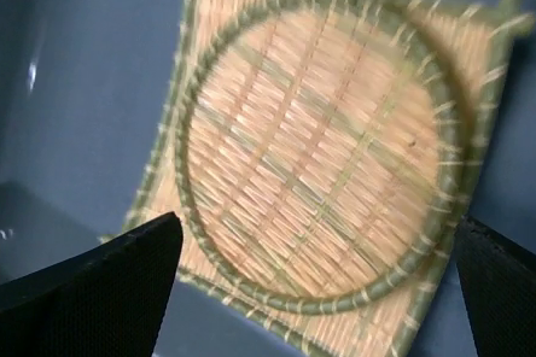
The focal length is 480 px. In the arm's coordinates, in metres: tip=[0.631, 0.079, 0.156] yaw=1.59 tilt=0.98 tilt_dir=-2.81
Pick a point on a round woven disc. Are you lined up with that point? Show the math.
Round woven disc: at (318, 157)
Going straight down, the gripper lands at: (397, 210)
Error right in the image ~ -0.044 m
Error up in the image ~ 0.027 m
Image right, in the arm's axes = (cos(yaw), sin(yaw)) = (cos(1.59), sin(1.59)) = (-0.019, 1.000)
Image up, in the arm's axes = (-sin(yaw), cos(yaw)) = (-1.000, -0.019)
Move = error right * image right + error up * image up = -0.044 * (-0.019, 1.000) + 0.027 * (-1.000, -0.019) = (-0.026, -0.045) m
Goal = tip + move = (0.631, 0.079) + (-0.026, -0.045) = (0.605, 0.034) m
Length of the move = sqrt((-0.026)**2 + (-0.045)**2) = 0.052 m
Lined up (within 0.02 m)? 0.052 >= 0.02, so no
